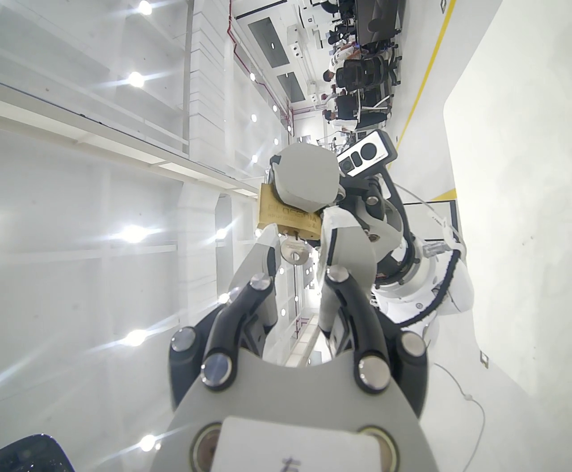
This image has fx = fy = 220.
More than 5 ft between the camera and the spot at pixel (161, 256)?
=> yes
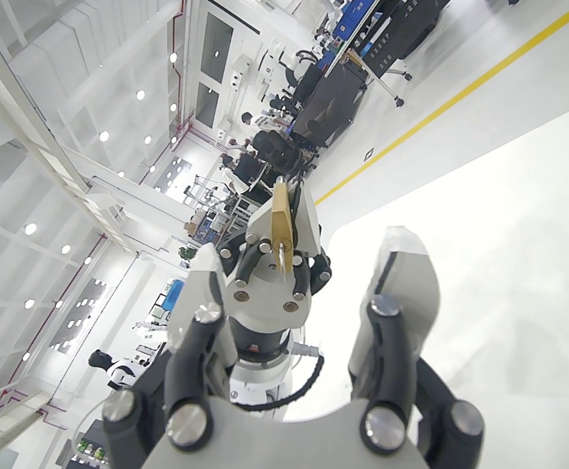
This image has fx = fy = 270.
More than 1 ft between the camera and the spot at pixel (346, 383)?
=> yes
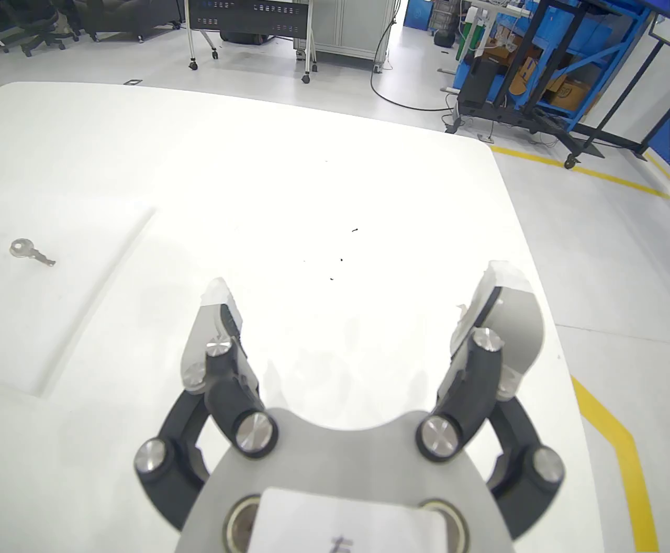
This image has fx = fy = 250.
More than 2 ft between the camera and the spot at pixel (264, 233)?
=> no
